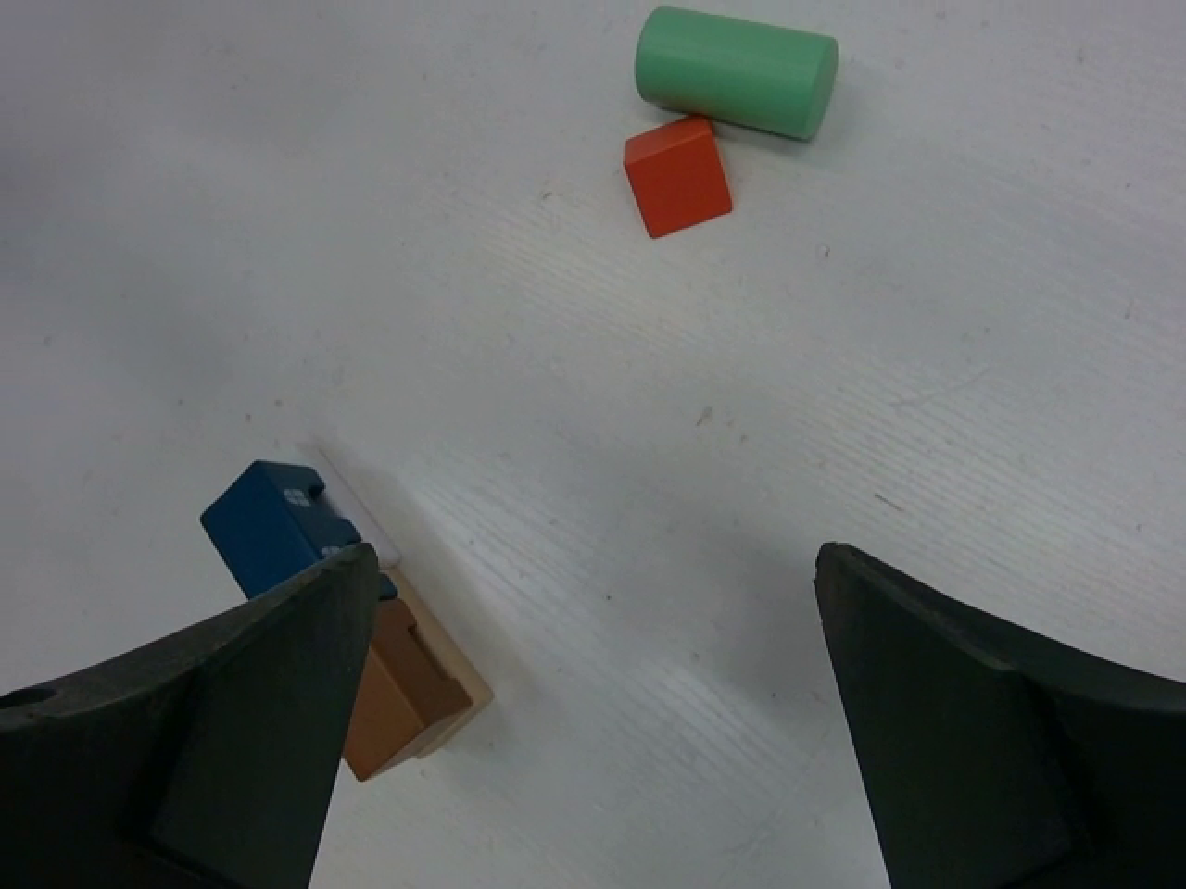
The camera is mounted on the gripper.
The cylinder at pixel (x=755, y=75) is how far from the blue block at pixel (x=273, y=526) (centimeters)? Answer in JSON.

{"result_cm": 20.2}

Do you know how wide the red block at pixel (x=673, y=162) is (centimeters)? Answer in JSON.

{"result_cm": 2.8}

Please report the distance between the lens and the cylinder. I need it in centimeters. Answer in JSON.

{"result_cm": 21.7}

